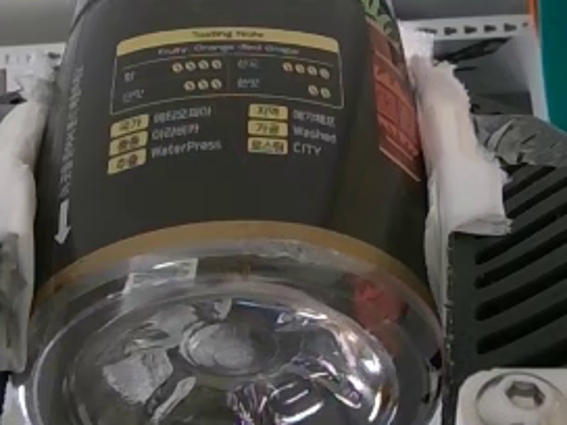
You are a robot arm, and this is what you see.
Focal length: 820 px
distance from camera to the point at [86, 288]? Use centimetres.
9.2
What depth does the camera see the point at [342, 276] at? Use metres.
0.092
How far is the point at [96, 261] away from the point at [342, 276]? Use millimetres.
27
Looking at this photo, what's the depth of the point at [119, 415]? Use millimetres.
108
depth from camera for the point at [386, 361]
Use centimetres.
10.1
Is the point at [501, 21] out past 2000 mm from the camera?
no
